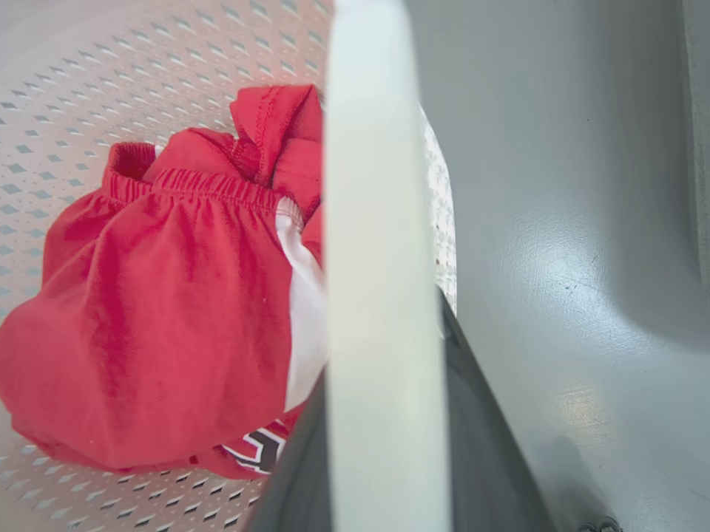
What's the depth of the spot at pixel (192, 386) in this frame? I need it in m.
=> Its depth is about 0.151 metres.
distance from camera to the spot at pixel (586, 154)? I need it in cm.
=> 18.4 centimetres from the camera.
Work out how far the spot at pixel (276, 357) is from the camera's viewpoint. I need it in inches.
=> Around 6.2 inches.
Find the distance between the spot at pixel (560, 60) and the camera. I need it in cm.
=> The spot at pixel (560, 60) sits about 19.0 centimetres away.
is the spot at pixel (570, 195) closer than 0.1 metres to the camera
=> No
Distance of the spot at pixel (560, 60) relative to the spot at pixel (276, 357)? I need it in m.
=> approx 0.216 metres
